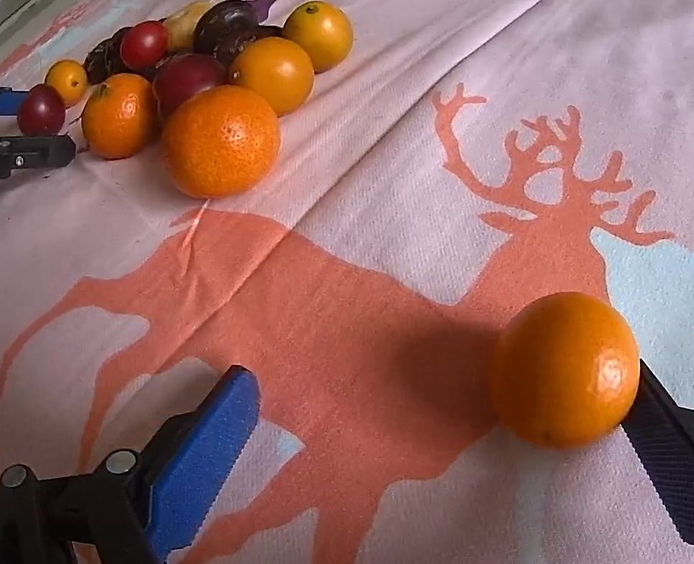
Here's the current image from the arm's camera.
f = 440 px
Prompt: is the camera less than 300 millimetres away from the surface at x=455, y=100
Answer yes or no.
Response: yes

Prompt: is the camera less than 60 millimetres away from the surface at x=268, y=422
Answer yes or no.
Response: no

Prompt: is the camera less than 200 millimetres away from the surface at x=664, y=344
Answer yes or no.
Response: yes

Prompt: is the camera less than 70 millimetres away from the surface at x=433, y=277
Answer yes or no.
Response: no

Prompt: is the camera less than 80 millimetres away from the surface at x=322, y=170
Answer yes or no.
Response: no

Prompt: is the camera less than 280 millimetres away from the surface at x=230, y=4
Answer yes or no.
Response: yes

